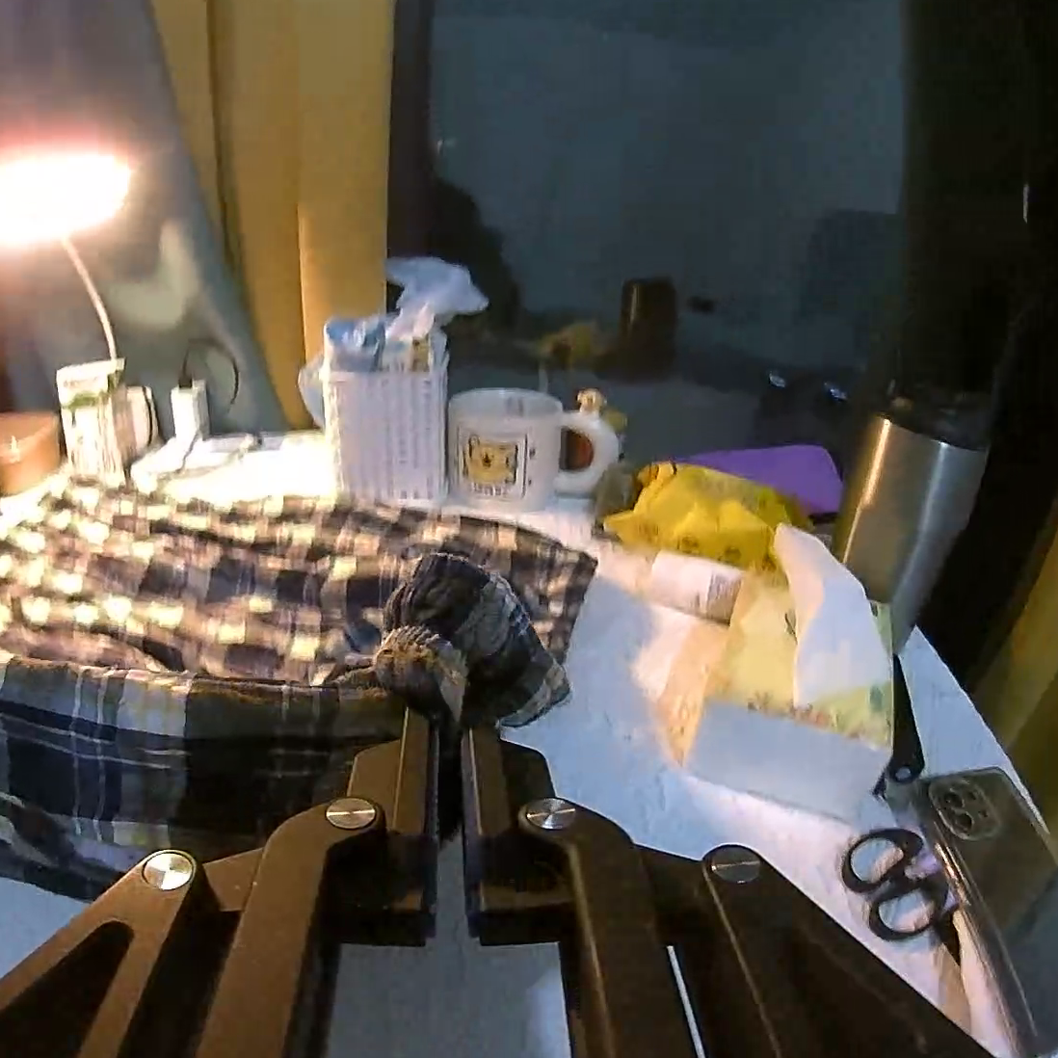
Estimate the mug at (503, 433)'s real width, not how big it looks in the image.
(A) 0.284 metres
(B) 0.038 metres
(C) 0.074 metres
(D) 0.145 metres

(D) 0.145 metres

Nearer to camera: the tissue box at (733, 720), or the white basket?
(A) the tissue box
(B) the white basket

(A) the tissue box

